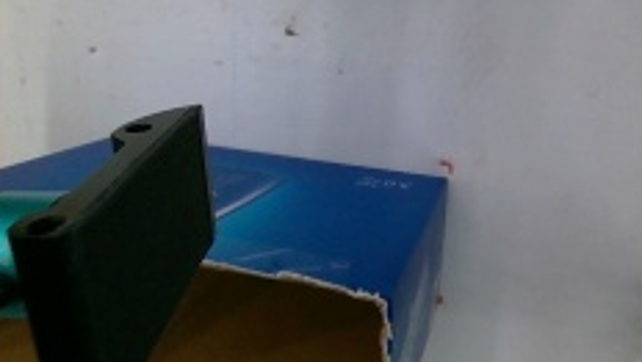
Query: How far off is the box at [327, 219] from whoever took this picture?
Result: Roughly 316 mm from the viewpoint.
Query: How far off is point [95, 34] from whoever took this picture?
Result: Roughly 447 mm from the viewpoint.
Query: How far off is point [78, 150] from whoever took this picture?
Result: Roughly 415 mm from the viewpoint.
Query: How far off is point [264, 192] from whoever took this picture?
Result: Roughly 351 mm from the viewpoint.
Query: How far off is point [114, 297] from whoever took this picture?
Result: Roughly 81 mm from the viewpoint.
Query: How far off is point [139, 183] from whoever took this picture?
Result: Roughly 86 mm from the viewpoint.
